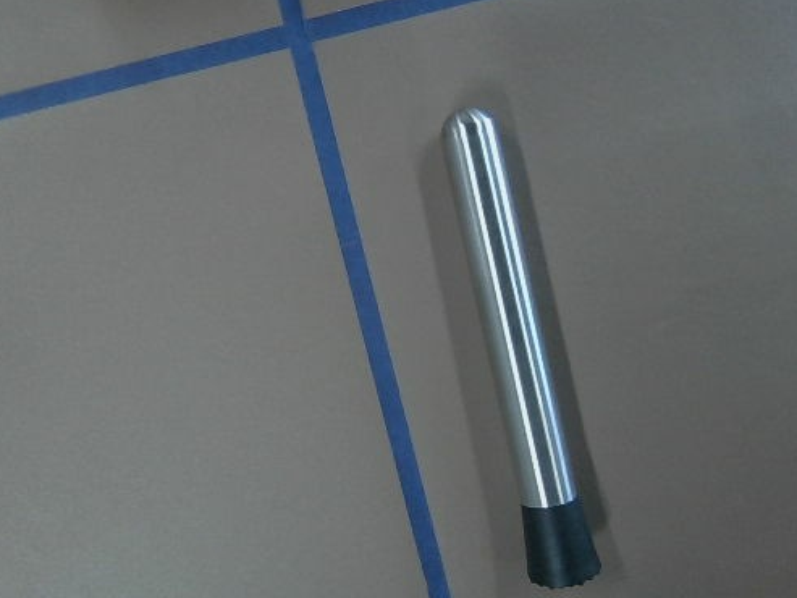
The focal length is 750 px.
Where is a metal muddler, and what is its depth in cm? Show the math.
Location: (561, 551)
Endpoints: (457, 113), (568, 585)
Apparent size = sqrt((568 - 457)**2 + (585 - 113)**2) = 485 px
Actual size ~ 20.6 cm
Distance from the camera = focal length * actual size / apparent size = 750 * 20.6 / 485 = 31.9 cm
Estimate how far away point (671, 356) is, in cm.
34.3
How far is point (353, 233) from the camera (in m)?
0.332
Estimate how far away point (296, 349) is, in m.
0.335
